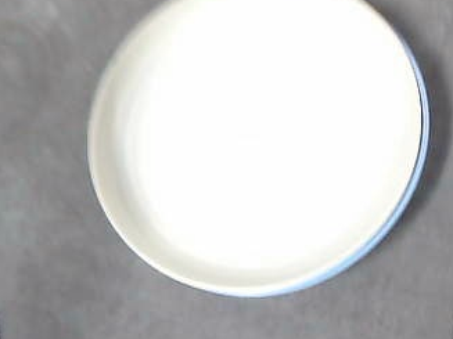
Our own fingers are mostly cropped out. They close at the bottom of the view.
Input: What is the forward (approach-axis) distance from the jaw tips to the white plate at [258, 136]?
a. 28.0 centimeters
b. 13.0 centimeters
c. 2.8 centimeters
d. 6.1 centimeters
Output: a
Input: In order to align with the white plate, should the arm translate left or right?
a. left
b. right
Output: b
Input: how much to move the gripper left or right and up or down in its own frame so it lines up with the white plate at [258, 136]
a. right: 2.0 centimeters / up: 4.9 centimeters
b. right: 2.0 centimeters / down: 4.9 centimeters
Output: b
